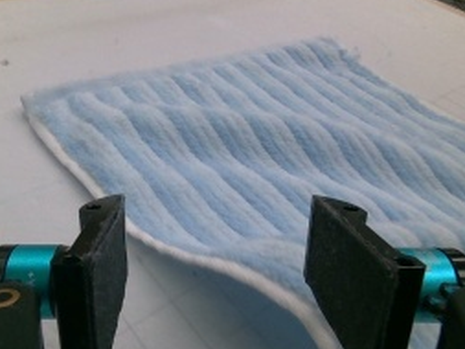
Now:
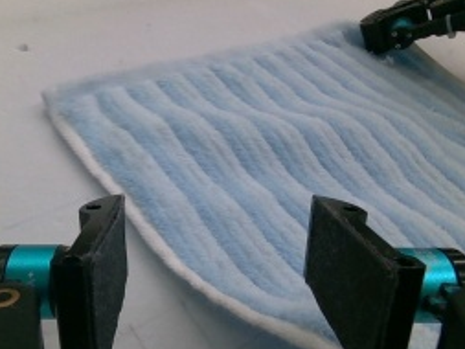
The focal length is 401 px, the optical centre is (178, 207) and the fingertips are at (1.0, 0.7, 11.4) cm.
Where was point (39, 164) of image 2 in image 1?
[18, 156]
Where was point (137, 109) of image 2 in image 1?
[101, 106]
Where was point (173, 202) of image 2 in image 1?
[130, 181]
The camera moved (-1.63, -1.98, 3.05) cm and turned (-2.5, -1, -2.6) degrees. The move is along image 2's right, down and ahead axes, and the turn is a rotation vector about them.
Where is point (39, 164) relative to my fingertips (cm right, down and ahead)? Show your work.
Same point in image 1: (18, 156)
Lens distortion: small
Without the rotation = (18, 156) rotated by (2.5, 1, 2.6) degrees = (28, 131)
Parallax in y = 131 - 164 = -33 px
Pixels from centre = 131 - 207 = -76 px
Depth = (focal length * move down - pixels from centre * move ahead) / parallax = (401 * (-1.98) - (-76) * 3.05) / (-33) = (-793.98 - (-231.8)) / (-33) = -562.18 / (-33) = 17.0 cm
Right of the camera = (x - centre x) * depth / focal length = (39 - 178) * 17.0 / 401 = -5.9 cm
Down from the camera = (y - centre y) * depth / focal length = (164 - 207) * 17.0 / 401 = -1.8 cm
From the fingertips = (right, down, depth) - fingertips = (-5.9, -1.8, 17.0) - (1.0, 0.7, 11.4) = (-6.9, -2.5, 5.6) cm
Would closing now pinch that exact spot? no
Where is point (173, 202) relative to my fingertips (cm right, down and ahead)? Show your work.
Same point in image 1: (130, 181)
Lens distortion: small
Without the rotation = (130, 181) rotated by (2.5, 1, 2.6) degrees = (139, 161)
Parallax in y = 161 - 202 = -41 px
Pixels from centre = 161 - 207 = -46 px
Depth = (focal length * move down - pixels from centre * move ahead) / parallax = (401 * (-1.98) - (-46) * 3.05) / (-41) = (-793.98 - (-140.3)) / (-41) = -653.68 / (-41) = 15.9 cm
Right of the camera = (x - centre x) * depth / focal length = (173 - 178) * 15.9 / 401 = -0.2 cm
Down from the camera = (y - centre y) * depth / focal length = (202 - 207) * 15.9 / 401 = -0.2 cm
From the fingertips = (right, down, depth) - fingertips = (-0.2, -0.2, 15.9) - (1.0, 0.7, 11.4) = (-1.2, -0.9, 4.5) cm
Would closing now pinch that exact spot? no
